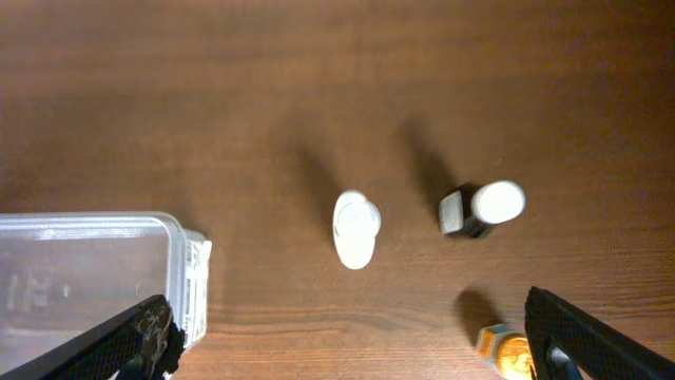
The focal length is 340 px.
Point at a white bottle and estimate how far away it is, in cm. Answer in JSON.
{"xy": [355, 229], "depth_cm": 23.4}
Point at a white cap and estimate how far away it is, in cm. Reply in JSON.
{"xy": [480, 207], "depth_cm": 26.3}
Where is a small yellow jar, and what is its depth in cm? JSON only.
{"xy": [501, 348], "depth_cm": 29.5}
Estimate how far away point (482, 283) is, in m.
0.35
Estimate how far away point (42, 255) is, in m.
0.36
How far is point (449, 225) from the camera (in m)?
0.33
